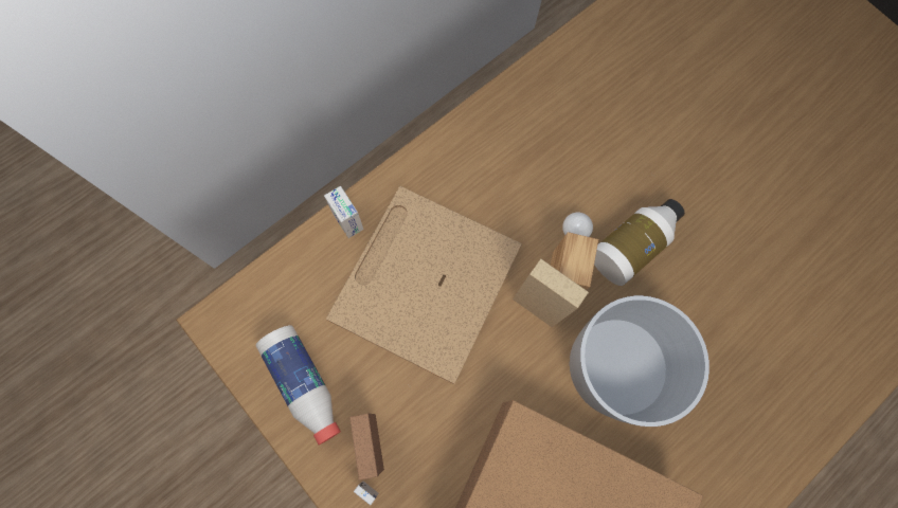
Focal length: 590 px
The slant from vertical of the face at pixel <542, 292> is 0 degrees.
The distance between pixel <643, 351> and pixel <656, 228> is 16 centimeters.
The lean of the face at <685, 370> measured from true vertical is 5 degrees.
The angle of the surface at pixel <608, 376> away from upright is 90 degrees.
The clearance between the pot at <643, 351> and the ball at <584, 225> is 10 centimeters.
